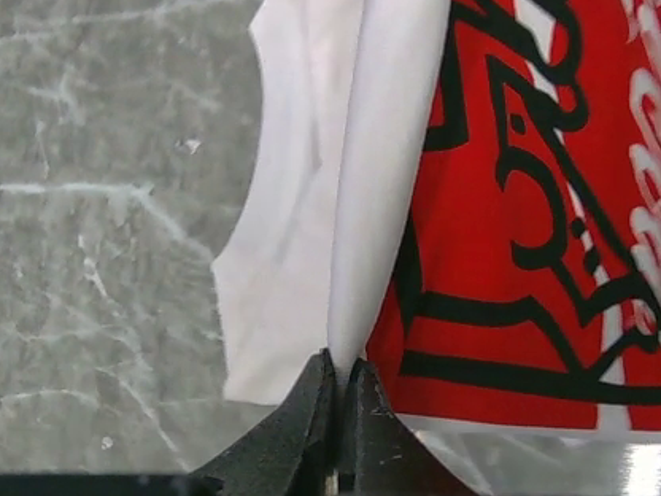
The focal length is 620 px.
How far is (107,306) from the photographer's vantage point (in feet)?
1.211

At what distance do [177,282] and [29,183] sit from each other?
119mm

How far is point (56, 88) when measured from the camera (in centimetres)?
40.6

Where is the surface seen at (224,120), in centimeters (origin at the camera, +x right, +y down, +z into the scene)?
(-6.1, -7.4, 37.4)

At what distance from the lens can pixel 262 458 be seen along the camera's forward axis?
8.5 cm

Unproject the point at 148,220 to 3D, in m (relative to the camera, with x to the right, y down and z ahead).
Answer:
(-0.106, -0.016, 0.373)

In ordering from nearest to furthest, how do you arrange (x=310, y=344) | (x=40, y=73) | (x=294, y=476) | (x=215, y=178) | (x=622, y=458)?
(x=294, y=476)
(x=622, y=458)
(x=310, y=344)
(x=215, y=178)
(x=40, y=73)

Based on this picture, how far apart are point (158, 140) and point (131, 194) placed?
36 millimetres

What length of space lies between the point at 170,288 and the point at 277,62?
144 millimetres

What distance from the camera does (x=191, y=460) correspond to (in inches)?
13.35

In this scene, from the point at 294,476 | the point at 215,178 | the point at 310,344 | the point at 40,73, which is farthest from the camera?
the point at 40,73

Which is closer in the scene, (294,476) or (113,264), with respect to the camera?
(294,476)

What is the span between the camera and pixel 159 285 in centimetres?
36.4

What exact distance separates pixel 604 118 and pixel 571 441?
0.522 feet

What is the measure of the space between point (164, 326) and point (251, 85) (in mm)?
148

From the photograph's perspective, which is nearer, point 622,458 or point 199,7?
point 622,458

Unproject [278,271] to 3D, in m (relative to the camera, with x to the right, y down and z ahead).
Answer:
(-0.028, 0.013, 0.348)

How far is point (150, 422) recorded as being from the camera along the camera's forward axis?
349 mm

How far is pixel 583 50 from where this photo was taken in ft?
0.743

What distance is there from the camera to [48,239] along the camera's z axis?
387mm

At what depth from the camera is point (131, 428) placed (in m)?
0.351

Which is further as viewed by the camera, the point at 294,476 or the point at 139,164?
the point at 139,164

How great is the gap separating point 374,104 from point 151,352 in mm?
248
